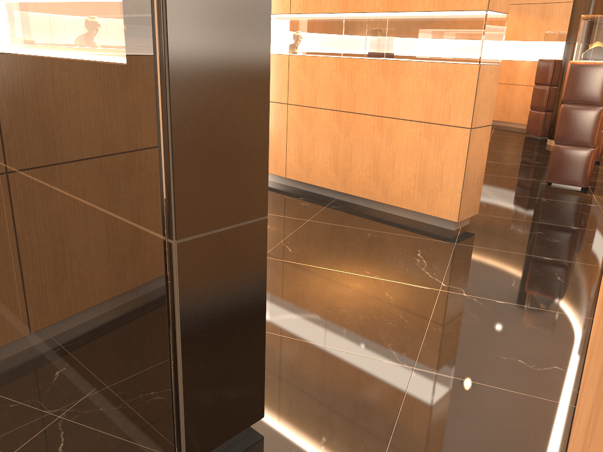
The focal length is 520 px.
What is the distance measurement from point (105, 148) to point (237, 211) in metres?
0.53

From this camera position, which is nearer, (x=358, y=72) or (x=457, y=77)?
(x=457, y=77)

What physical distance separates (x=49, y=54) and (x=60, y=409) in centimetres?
92

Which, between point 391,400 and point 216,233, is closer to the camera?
point 216,233

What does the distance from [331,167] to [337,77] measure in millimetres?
914

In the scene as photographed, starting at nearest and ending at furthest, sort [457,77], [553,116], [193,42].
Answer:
[193,42] < [457,77] < [553,116]

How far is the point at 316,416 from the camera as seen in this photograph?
2.27 meters

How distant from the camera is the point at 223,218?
1738 mm

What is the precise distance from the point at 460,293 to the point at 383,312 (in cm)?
64

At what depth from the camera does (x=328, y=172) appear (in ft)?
18.2

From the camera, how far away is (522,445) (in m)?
2.15

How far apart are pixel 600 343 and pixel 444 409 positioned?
122 cm

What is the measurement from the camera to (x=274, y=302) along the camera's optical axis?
3.28 metres

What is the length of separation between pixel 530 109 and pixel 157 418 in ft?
38.2

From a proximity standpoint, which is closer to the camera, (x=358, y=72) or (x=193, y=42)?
(x=193, y=42)

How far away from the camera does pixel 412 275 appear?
12.3 feet

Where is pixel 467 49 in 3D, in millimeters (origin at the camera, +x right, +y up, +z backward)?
(1357, 1438, -4258)

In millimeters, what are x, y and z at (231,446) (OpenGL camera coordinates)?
(-281, -881, -2085)

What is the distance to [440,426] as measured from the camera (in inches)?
88.4

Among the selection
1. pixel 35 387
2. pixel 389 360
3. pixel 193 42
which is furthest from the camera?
pixel 389 360

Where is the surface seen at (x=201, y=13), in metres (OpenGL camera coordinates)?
(-0.29, 0.61, -1.48)

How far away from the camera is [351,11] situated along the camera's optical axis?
4927 mm

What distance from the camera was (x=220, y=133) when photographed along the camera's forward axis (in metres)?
1.64
